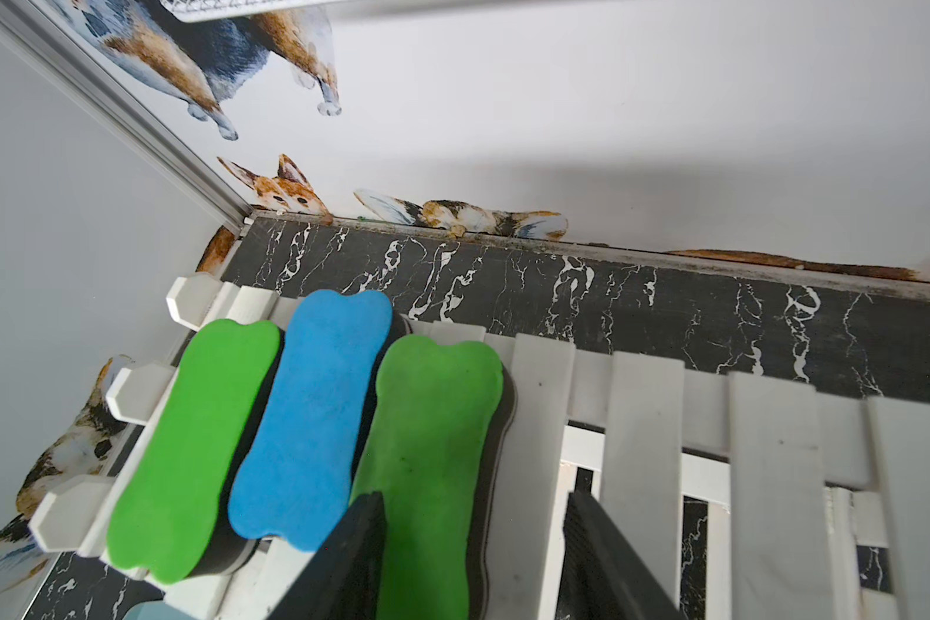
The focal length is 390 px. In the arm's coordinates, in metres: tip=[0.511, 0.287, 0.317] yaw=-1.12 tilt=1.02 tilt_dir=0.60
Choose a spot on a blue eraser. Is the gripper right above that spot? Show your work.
Blue eraser: pixel (288, 500)
Where the gripper would land: (478, 513)
Offset right in the image ≈ -0.052 m
Offset up in the image ≈ 0.003 m
Image right, in the arm's axes = (cos(yaw), sin(yaw)) = (cos(-1.12), sin(-1.12)) = (0.436, -0.900)
Image up, in the arm's axes = (-sin(yaw), cos(yaw)) = (0.900, 0.436)
Move = offset right × image right + offset up × image up = -0.052 × (0.436, -0.900) + 0.003 × (0.900, 0.436) = (-0.020, 0.048) m
Target = tip + move = (0.511, 0.287) + (-0.020, 0.048) = (0.491, 0.335) m
Distance to move = √((-0.020)² + 0.048²) = 0.052 m
Lined up (within 0.02 m)? 0.052 ≥ 0.02, so no
